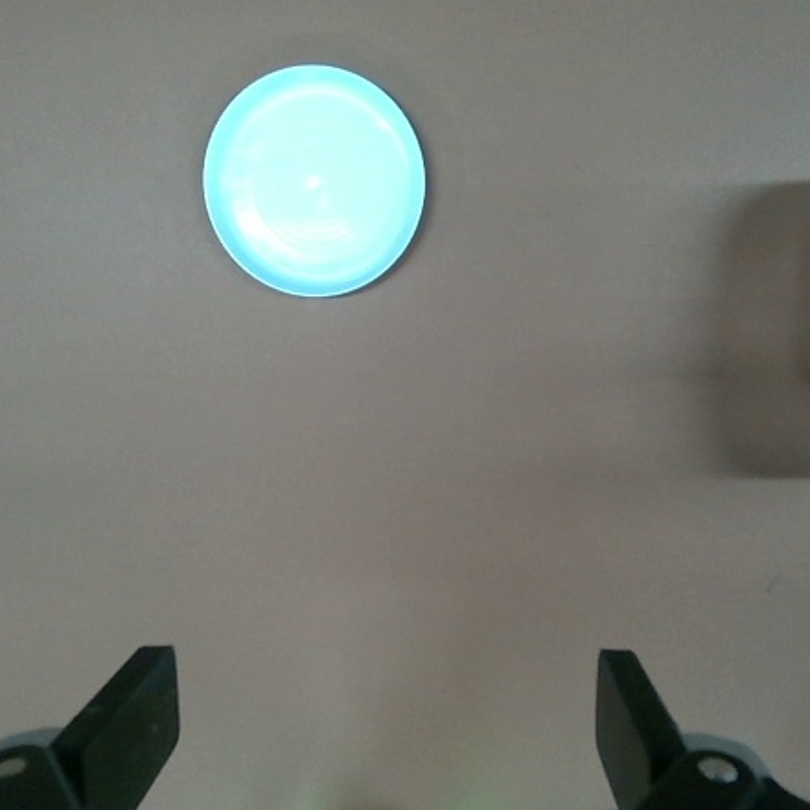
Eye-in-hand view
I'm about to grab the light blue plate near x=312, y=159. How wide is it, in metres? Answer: 0.185 metres
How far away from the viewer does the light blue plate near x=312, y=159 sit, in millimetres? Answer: 598 millimetres
